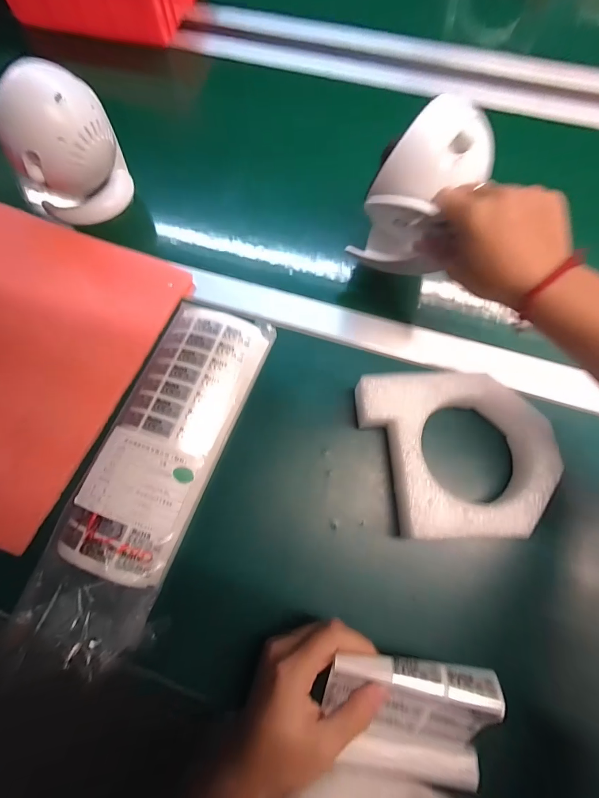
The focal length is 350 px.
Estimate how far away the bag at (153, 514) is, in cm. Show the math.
Edges: (230, 314), (53, 668)
Real size ≈ 37.7 cm
Size in pixels = √((230 − 53)² + (668 − 314)²) = 396 px
Distance from the camera = focal length × real size ÷ size in pixels = 350 × 37.7 ÷ 396 = 33.3 cm
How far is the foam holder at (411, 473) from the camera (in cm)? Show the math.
Edges: (358, 426), (552, 427)
Real size ≈ 17.7 cm
Size in pixels = √((552 − 358)² + (427 − 426)²) = 194 px
Distance from the camera = focal length × real size ÷ size in pixels = 350 × 17.7 ÷ 194 = 31.9 cm
